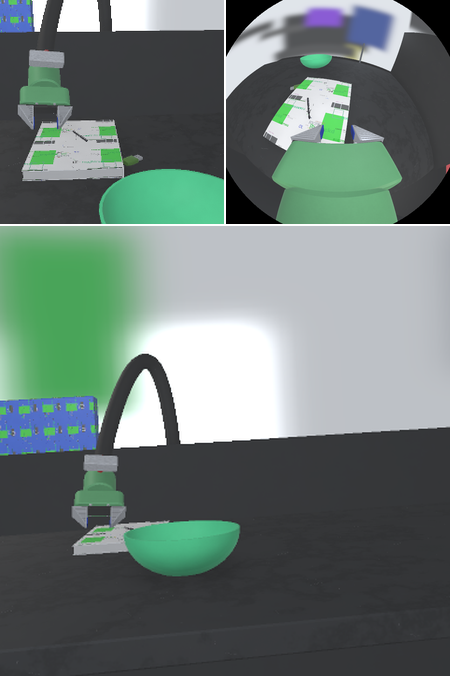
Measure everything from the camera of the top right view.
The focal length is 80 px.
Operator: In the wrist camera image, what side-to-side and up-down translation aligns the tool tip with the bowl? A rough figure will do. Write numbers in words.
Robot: nine centimetres left, sixteen centimetres up
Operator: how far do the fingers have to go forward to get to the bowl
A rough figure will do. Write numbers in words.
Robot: twenty-two centimetres
